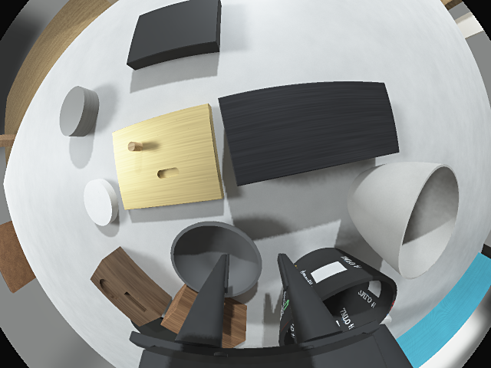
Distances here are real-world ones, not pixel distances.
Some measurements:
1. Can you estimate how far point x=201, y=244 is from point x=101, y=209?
about 12.2 centimeters
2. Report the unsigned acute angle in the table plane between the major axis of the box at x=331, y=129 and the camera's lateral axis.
about 12°
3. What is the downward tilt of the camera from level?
about 81°
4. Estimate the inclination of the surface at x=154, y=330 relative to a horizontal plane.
about 0°
